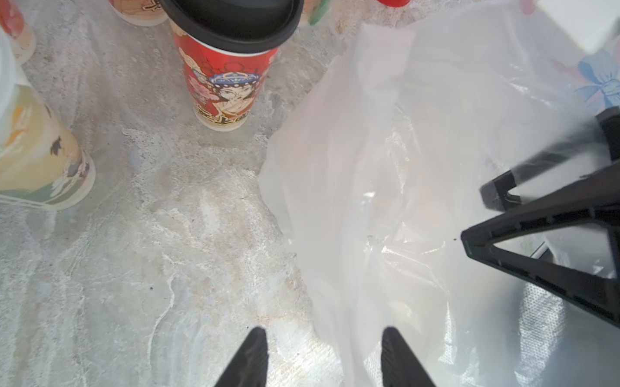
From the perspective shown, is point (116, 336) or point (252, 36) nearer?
point (252, 36)

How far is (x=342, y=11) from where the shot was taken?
401 millimetres

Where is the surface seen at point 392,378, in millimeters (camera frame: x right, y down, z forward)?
(22, 46, 80)

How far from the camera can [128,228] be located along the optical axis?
0.281 m

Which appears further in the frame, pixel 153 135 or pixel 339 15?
pixel 339 15

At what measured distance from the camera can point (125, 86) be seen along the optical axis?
0.983 ft

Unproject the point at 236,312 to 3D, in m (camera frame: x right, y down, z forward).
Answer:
(-0.071, 0.108, 0.299)

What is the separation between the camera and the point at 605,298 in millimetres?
120

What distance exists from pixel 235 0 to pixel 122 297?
249mm

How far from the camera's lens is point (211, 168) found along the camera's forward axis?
12.33 inches

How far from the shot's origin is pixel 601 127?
0.143m

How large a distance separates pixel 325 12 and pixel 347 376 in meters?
0.396

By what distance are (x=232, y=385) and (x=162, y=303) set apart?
24.3 centimetres

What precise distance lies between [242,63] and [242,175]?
148 millimetres

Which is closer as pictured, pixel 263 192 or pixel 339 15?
pixel 263 192

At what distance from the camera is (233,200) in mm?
315

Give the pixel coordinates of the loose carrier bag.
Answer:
(391, 178)

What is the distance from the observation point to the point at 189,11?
0.159 metres
